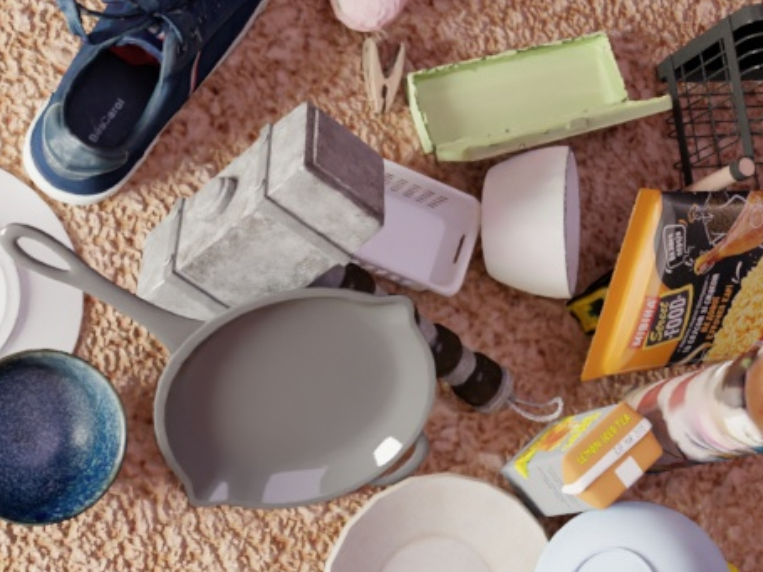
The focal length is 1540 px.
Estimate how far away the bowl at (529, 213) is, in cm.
117.6
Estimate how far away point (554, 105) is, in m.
1.20
